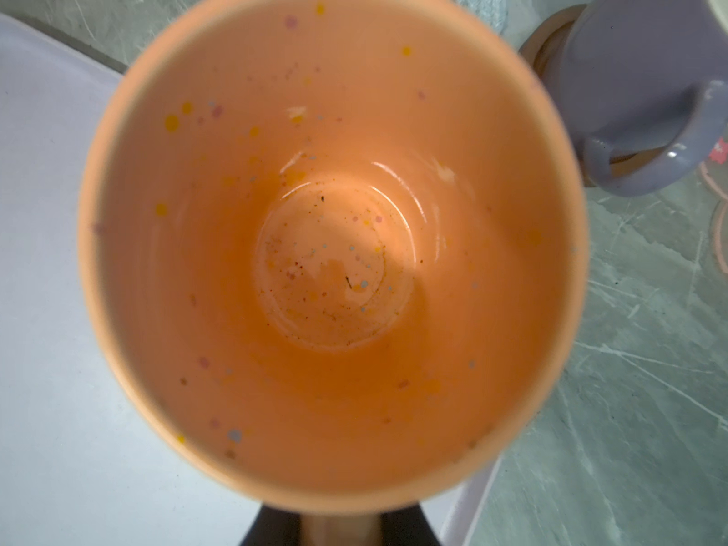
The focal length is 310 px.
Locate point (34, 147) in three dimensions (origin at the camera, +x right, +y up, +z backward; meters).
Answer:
(-0.191, 0.068, -0.161)

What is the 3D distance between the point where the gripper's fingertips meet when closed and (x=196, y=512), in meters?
0.14

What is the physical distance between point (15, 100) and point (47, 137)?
0.03 m

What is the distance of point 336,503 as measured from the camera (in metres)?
0.05

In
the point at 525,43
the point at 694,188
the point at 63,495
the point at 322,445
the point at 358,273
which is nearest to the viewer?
the point at 322,445

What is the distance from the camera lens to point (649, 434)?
214 millimetres

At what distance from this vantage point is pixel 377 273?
0.397ft

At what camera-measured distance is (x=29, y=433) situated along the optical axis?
158 mm

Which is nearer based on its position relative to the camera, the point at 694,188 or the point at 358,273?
the point at 358,273

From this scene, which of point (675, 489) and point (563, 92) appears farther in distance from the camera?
point (675, 489)

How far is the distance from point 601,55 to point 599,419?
0.642ft

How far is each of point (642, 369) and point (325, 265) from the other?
22.4 cm

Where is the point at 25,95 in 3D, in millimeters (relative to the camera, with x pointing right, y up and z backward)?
(-198, 97, -161)

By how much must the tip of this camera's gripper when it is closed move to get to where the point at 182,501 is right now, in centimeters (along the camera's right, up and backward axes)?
(-9.5, -7.3, -7.4)

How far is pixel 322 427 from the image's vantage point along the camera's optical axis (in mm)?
72

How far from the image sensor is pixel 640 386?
0.702ft

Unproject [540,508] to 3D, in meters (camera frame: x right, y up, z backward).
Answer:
(0.107, -0.136, -0.202)

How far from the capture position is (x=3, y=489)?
0.15 m

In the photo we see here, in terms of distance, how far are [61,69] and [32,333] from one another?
0.14 metres

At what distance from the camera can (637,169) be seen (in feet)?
0.46

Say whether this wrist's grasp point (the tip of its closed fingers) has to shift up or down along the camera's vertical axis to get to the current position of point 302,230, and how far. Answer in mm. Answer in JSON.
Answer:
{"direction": "up", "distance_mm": 63}

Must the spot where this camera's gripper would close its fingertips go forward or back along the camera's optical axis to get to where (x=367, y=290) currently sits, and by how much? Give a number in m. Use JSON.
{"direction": "forward", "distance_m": 0.025}

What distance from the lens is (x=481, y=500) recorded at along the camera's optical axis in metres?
0.18

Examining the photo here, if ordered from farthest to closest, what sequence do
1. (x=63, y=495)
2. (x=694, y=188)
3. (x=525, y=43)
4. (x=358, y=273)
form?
(x=694, y=188)
(x=525, y=43)
(x=63, y=495)
(x=358, y=273)

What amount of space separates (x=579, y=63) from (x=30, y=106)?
308mm

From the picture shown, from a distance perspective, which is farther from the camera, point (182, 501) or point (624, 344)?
point (624, 344)

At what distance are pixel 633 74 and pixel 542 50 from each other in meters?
0.08
